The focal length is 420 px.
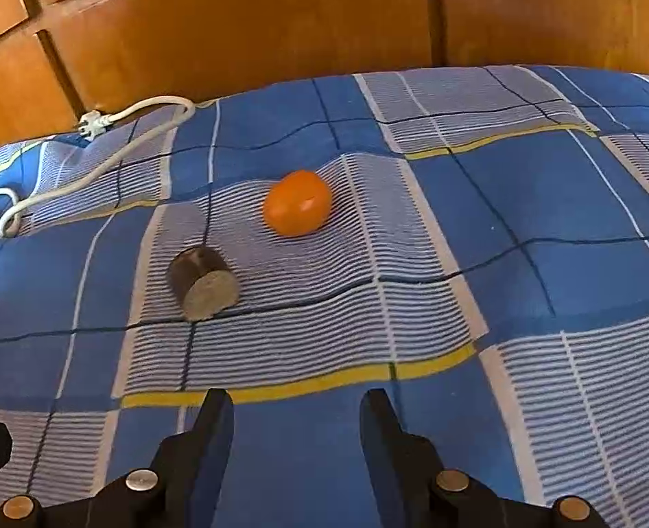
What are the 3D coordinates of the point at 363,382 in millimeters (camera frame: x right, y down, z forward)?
(16, 48, 166)

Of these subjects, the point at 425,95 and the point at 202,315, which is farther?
the point at 425,95

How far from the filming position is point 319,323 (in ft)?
0.63

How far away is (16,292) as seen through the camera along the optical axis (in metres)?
0.24

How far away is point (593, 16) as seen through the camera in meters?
0.36

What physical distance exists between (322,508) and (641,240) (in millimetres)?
222

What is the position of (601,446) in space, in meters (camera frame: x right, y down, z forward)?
(0.109, 0.068, 0.127)

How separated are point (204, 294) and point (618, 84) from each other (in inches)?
17.49

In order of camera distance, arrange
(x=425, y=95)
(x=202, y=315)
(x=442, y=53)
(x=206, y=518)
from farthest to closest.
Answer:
(x=442, y=53) > (x=425, y=95) > (x=202, y=315) > (x=206, y=518)

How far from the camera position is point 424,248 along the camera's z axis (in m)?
0.21

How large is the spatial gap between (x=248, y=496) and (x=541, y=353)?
0.432 ft

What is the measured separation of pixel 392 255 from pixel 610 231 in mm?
133

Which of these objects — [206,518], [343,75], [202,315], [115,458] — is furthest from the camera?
[343,75]

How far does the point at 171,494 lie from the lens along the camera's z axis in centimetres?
7.0

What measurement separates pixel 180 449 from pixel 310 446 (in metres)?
0.08

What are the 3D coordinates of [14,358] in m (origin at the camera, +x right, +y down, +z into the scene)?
(-0.189, 0.055, 0.202)

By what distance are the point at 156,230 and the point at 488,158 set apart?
223mm

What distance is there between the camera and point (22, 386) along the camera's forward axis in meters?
0.19

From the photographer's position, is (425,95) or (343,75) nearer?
(425,95)

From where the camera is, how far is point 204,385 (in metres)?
0.18

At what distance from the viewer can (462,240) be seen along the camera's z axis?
0.21 metres

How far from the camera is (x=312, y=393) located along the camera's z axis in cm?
16.7

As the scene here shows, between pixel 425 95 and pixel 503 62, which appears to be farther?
pixel 503 62
